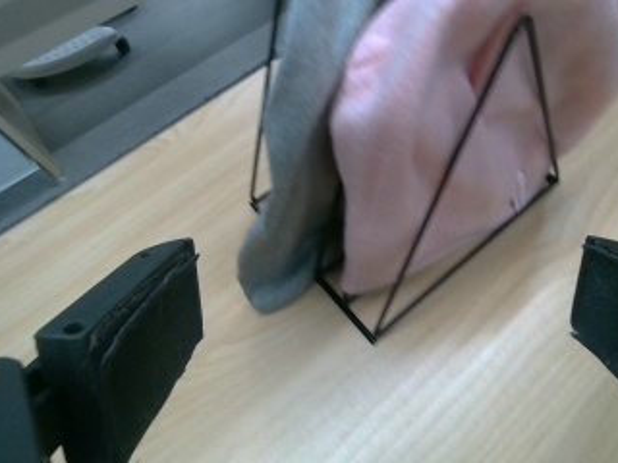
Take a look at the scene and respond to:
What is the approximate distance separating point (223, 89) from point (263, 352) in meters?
1.318

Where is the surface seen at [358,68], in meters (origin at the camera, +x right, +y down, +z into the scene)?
(0.022, -0.071, 0.180)

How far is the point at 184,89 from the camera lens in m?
1.487

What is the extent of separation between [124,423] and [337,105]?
150mm

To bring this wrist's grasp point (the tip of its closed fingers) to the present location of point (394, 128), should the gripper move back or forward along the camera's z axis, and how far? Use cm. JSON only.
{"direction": "forward", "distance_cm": 5.6}

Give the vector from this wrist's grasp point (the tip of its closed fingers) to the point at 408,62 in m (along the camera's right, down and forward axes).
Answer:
(0.022, -0.075, 0.053)

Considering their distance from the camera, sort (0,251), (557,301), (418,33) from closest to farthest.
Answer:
(418,33) < (557,301) < (0,251)

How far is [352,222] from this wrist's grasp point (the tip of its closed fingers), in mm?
102

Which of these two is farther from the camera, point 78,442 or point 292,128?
point 292,128

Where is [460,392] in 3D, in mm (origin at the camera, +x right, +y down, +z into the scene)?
(92, 97, 246)

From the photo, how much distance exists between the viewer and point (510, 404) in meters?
0.236

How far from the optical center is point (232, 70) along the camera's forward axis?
1493 millimetres

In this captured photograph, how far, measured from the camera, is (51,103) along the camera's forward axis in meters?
1.600

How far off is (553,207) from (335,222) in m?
0.166

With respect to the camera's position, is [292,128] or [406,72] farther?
[292,128]

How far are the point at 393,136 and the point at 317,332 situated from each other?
16.2 centimetres

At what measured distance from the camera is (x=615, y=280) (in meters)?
0.076

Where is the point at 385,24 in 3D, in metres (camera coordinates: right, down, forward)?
(0.033, -0.089, 0.177)

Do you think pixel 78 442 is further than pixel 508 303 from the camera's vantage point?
No

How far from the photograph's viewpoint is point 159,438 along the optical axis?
0.273 meters

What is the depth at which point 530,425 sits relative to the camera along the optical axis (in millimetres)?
229

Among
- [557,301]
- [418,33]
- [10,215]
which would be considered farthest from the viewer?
[10,215]

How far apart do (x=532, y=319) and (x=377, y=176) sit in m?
0.160

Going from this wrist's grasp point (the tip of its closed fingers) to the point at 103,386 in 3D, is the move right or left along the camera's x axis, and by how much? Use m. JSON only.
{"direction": "left", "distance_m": 0.048}

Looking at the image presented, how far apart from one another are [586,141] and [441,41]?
23.4cm

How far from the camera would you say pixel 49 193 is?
1.330 m

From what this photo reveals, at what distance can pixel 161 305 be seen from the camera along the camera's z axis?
79 mm
